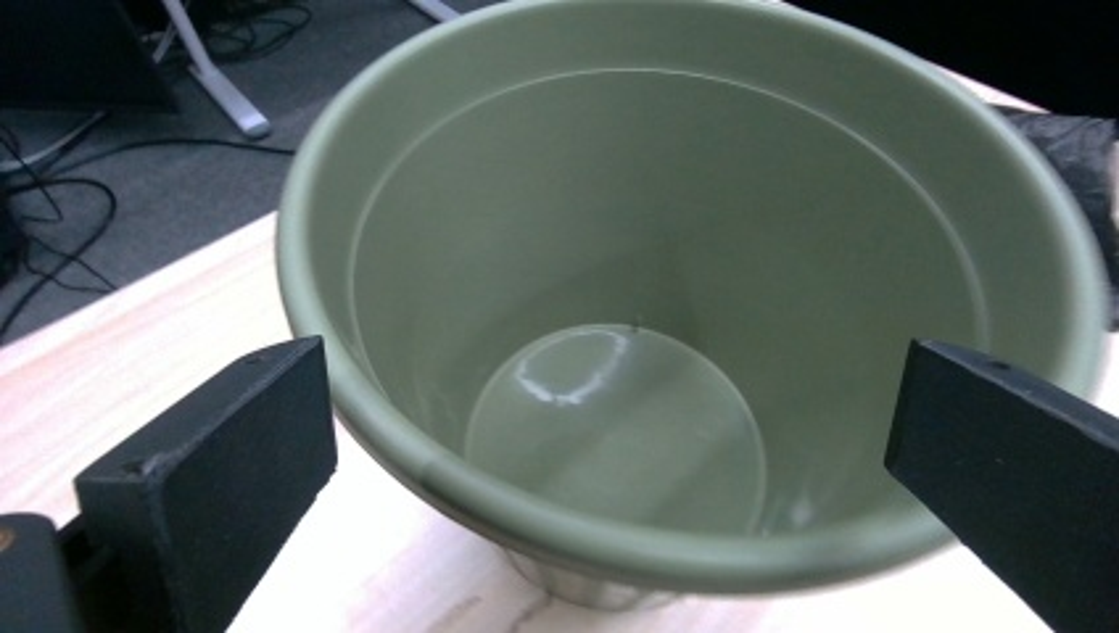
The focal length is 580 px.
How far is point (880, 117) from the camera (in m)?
0.196
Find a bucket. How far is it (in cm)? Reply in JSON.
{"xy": [558, 151], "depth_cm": 22.9}
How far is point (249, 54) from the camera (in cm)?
179.6
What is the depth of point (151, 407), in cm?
33.5
